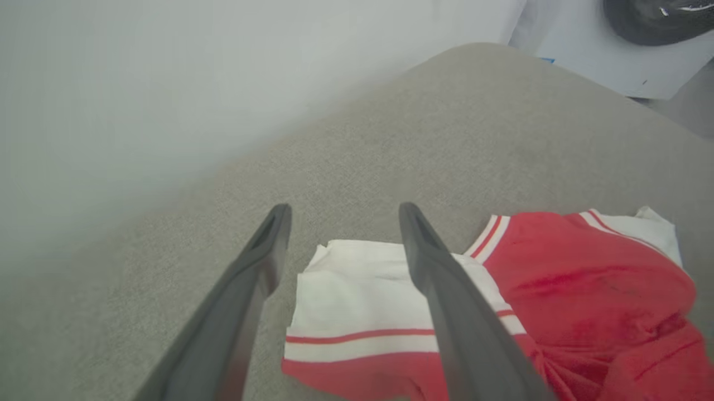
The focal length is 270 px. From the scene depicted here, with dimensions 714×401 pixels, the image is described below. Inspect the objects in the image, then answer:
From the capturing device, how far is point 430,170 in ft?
0.929

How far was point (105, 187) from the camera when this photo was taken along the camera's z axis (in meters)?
0.347

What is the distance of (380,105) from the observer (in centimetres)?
36.5

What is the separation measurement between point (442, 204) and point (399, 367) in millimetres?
147

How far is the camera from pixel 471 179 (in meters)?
0.276

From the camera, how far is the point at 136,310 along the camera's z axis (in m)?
0.201

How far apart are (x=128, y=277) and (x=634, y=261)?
0.382 metres

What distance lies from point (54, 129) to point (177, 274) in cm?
23.2

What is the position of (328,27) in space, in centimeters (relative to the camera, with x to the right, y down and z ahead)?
(-4.2, -26.4, 43.2)

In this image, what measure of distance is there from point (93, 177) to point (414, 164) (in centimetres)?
39.2

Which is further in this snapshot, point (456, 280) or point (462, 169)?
point (462, 169)

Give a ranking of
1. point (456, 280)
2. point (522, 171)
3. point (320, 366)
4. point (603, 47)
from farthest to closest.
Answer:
point (603, 47) → point (522, 171) → point (320, 366) → point (456, 280)

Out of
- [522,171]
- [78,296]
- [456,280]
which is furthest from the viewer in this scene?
[522,171]

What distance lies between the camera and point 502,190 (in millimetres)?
267

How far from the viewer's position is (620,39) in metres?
0.871

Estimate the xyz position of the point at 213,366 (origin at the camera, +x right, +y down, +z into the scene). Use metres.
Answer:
(-0.029, 0.036, 0.055)

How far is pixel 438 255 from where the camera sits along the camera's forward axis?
7.8 cm

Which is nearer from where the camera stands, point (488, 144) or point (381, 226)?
point (381, 226)

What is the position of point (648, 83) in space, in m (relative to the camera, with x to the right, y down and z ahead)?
(1.061, -0.392, 0.922)

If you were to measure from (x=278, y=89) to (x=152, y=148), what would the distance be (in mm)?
199

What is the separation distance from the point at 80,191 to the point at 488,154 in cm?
49.3

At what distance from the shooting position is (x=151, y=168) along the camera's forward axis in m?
0.374

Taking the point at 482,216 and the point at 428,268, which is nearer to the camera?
the point at 428,268
